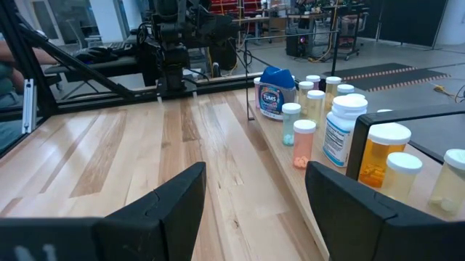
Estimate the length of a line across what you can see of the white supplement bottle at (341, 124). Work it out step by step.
True size ~ 8.6 cm
Endpoints: (329, 159), (352, 97)
Size in the image = sqrt((352 - 329)**2 + (159 - 97)**2) = 66 px
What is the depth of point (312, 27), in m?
4.140
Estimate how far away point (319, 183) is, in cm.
9.0
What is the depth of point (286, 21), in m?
4.271
